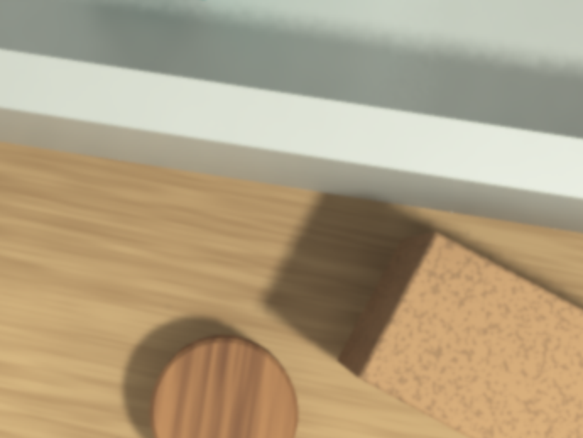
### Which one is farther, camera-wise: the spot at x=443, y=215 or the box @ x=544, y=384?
The spot at x=443, y=215.

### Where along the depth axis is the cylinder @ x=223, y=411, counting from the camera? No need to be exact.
42 cm.

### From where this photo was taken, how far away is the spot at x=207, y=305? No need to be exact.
44 cm.

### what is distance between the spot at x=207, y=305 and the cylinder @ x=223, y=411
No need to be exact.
4 cm.

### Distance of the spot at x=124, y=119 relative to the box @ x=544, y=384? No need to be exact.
14 cm.

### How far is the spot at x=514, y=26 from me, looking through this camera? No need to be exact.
45 cm.

